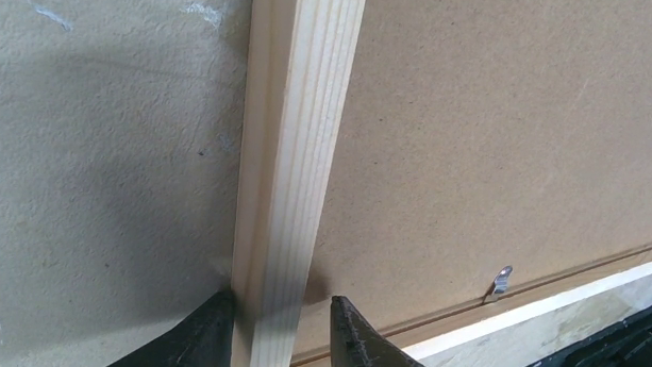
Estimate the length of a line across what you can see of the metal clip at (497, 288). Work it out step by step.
Real span ≈ 1.9 cm
Edge pixels: (491, 302), (510, 266)
Apparent span = √((510 - 491)² + (302 - 266)²) = 41 px
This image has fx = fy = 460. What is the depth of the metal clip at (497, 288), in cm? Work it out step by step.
Depth = focal length · real span / apparent span = 460 · 1.9 / 41 = 21.3 cm
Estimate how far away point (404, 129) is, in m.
0.12
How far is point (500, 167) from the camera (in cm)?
15.4
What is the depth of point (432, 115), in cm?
12.6
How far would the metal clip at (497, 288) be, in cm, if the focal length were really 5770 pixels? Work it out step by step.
Depth = focal length · real span / apparent span = 5770 · 1.9 / 41 = 267.4 cm
